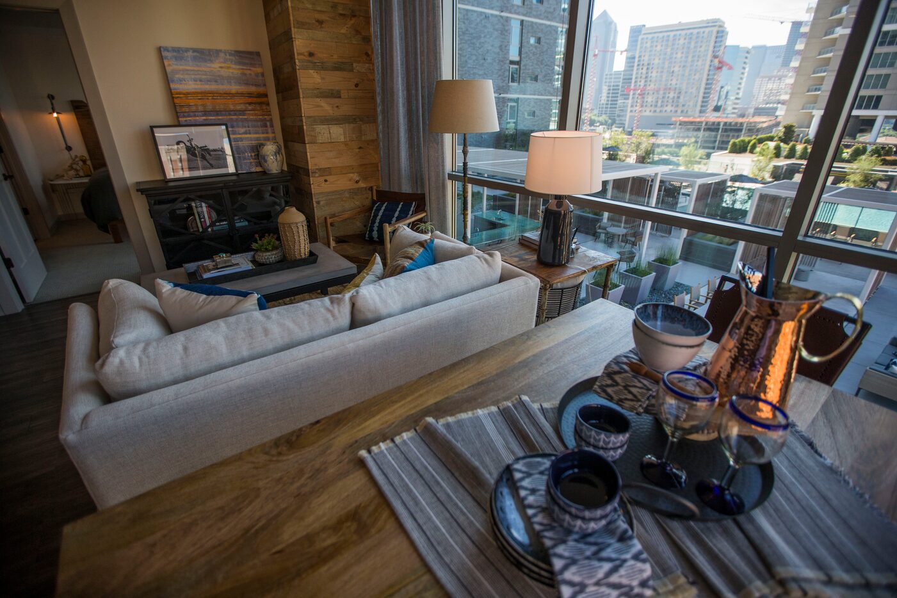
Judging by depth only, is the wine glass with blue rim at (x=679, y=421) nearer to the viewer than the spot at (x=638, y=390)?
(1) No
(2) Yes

2

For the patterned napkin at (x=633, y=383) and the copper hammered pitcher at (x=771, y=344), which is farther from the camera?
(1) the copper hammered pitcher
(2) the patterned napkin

2

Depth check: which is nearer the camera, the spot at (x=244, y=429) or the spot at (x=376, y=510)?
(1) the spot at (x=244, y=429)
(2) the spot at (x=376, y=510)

2

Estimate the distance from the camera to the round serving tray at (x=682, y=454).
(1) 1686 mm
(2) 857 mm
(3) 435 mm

2

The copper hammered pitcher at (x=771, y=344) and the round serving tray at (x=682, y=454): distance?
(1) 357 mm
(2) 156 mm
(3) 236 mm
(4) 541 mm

3

